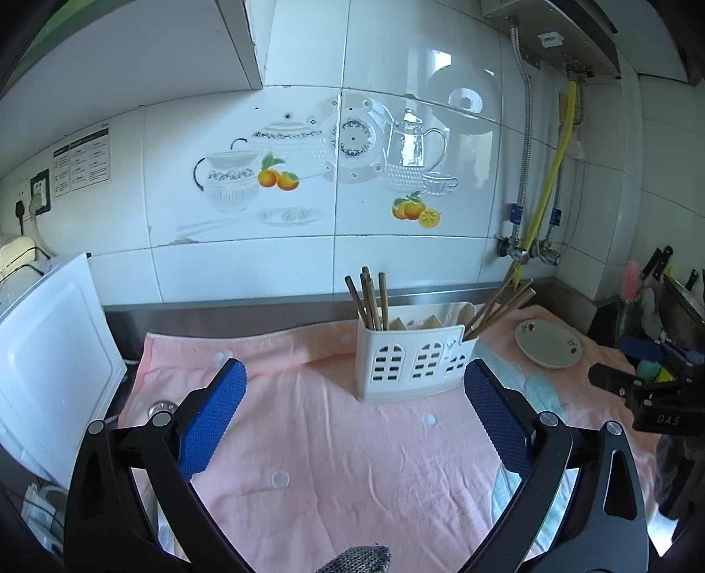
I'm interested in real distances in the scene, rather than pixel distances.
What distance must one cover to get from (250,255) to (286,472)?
334mm

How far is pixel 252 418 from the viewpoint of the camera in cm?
34.7

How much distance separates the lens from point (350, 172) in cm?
40.9

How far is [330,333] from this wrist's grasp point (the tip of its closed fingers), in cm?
35.4

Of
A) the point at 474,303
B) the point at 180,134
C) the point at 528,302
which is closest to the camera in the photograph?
the point at 180,134

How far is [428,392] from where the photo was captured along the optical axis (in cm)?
41.6

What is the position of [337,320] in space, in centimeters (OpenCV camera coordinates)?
(-3.2, 6.4, 48.8)

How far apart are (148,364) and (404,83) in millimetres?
677

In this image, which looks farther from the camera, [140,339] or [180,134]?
[140,339]

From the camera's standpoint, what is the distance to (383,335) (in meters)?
0.348

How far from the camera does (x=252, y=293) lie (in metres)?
0.454

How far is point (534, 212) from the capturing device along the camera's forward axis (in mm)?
533

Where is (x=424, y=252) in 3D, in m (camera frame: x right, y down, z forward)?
(0.134, -0.062, 0.508)

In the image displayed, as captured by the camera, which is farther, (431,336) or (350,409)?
(350,409)

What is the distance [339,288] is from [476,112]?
0.435 metres

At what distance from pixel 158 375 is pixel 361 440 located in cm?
36.9

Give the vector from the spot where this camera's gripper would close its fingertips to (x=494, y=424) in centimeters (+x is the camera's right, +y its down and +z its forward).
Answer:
(5.0, 1.5, -5.2)

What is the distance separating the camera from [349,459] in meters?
0.306

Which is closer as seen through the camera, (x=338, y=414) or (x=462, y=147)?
(x=338, y=414)

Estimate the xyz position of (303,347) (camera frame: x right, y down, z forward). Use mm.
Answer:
(-90, 109, 458)

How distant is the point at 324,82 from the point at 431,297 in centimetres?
43.5

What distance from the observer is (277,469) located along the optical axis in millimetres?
279

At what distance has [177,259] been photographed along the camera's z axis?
391mm

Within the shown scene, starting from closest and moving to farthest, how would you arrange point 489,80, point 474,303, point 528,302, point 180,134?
point 180,134, point 489,80, point 474,303, point 528,302

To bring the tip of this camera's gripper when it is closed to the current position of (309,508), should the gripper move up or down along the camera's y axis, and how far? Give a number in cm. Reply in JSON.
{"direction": "down", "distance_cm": 22.6}

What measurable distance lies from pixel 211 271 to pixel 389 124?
38.6 cm

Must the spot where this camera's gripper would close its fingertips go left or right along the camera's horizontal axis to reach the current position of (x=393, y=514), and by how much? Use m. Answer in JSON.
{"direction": "right", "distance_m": 0.045}
